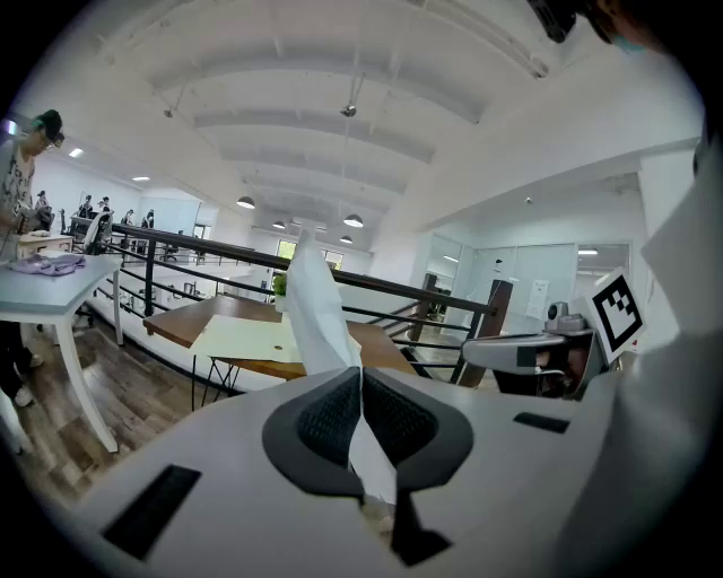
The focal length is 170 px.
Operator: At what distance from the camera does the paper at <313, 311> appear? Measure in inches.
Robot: 5.0 in.
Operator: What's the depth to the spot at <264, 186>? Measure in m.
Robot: 4.493 m.
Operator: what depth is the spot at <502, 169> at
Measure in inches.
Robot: 52.4 in.
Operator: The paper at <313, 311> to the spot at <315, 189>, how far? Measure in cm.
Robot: 545.6 cm.
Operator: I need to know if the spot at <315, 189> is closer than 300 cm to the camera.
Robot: No.
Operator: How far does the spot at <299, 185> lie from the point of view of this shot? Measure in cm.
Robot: 444.9 cm.
